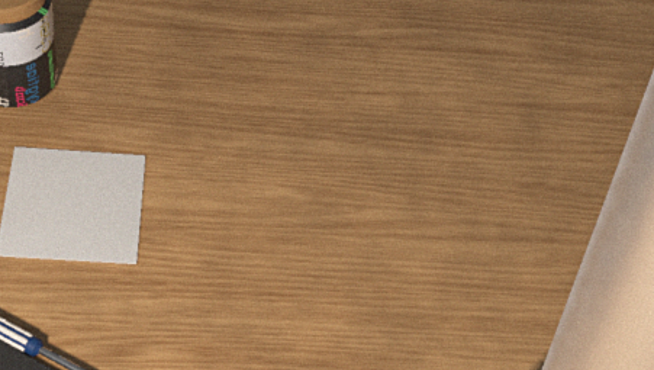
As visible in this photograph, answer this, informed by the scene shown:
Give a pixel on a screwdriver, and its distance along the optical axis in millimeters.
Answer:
(19, 338), 716 millimeters

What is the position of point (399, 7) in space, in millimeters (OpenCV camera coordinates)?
(71, -176, 1022)

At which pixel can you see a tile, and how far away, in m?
(73, 206), 0.809 m

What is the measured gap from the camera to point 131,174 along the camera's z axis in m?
0.839

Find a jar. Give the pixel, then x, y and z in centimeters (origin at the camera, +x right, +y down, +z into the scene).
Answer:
[5, 28], at (-25.5, -12.4, 79.1)

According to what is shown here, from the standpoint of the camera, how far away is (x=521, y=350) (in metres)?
0.797

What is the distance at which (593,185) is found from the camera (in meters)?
0.917

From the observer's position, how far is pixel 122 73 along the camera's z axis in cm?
91.0

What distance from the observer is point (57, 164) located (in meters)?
0.833

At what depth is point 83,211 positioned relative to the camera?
80.8 cm

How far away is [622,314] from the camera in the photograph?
0.373 metres

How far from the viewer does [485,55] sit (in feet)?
3.277
